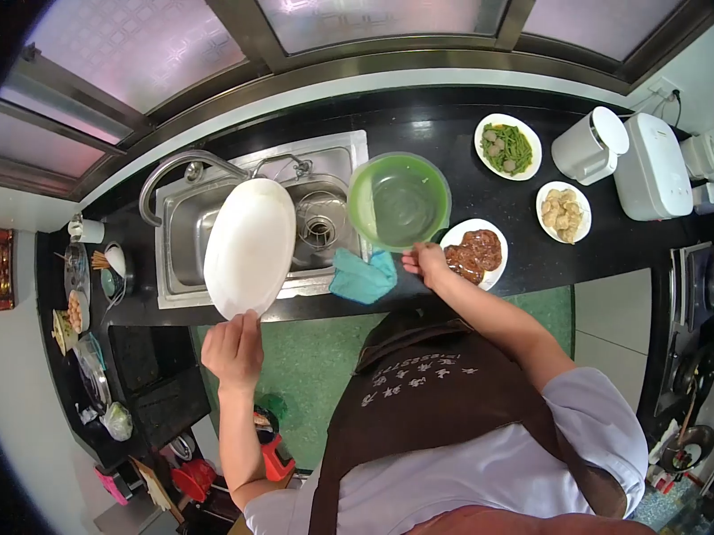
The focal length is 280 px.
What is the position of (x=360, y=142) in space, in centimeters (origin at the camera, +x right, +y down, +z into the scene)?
(0.5, -34.3, 69.9)

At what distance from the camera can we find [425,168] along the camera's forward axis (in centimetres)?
65.7

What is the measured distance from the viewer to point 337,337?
1.50 meters

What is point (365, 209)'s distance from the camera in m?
0.69

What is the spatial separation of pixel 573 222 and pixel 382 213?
52.8cm

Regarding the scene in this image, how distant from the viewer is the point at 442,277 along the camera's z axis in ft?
1.64

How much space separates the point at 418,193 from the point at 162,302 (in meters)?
0.93

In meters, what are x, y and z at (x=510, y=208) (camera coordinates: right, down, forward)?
(0.412, -0.160, 0.646)

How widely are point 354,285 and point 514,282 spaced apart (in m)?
0.42

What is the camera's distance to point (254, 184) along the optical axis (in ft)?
1.23

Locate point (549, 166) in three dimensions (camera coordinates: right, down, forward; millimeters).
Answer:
(571, -307, 633)

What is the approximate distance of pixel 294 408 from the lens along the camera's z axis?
1.48 meters

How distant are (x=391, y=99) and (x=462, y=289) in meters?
0.56

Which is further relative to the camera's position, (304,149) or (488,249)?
(304,149)

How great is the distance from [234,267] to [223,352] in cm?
13.1

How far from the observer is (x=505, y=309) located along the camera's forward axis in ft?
1.30

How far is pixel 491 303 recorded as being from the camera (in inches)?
16.32

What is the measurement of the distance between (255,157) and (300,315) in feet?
1.58

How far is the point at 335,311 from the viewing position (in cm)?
75.5
